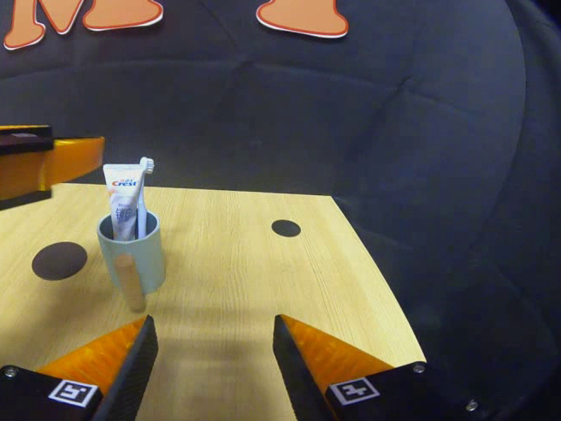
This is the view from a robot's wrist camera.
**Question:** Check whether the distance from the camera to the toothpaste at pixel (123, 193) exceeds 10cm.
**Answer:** Yep

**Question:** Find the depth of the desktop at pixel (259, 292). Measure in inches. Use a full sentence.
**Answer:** Relative to the camera, the desktop at pixel (259, 292) sits at a depth of 13.2in.

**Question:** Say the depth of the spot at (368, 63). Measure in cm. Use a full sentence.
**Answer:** The spot at (368, 63) appears at a camera distance of 40.7cm.

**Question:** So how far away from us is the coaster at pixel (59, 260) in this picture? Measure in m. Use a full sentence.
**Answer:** The distance between the lens and the coaster at pixel (59, 260) is 0.293m.

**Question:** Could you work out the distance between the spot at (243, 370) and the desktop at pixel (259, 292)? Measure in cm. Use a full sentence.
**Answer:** Going straight from the spot at (243, 370) to the desktop at pixel (259, 292) covers 12.3cm.

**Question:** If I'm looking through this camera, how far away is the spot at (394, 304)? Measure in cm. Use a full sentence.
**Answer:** Looking through the camera, the spot at (394, 304) is about 35.0cm away.

